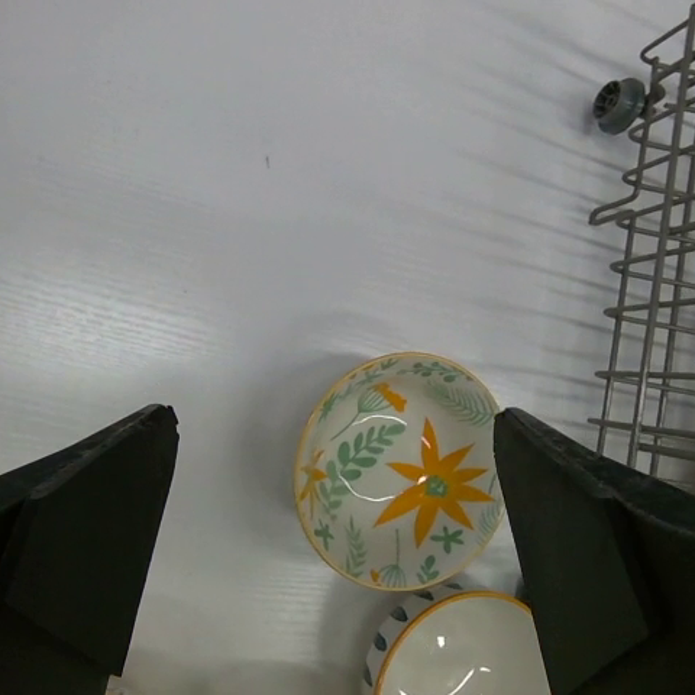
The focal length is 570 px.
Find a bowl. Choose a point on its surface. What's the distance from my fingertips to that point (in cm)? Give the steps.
Where the fingertips would meet: at (336, 417), depth ~ 14.9 cm
Bowl: at (398, 495), depth ~ 33.0 cm
Ahead = object depth - fingertip depth = 33.0 - 14.9 = 18.1 cm
Right of the fingertips ~ 2.9 cm
Down from the fingertips ~ 6.5 cm
Straight-line distance = sqrt(ahead**2 + right**2 + down**2) = sqrt(18.1**2 + 2.9**2 + 6.5**2) = 19.4 cm
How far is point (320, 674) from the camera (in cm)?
32.0
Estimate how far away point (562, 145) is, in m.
0.385
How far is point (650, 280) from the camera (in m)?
0.393
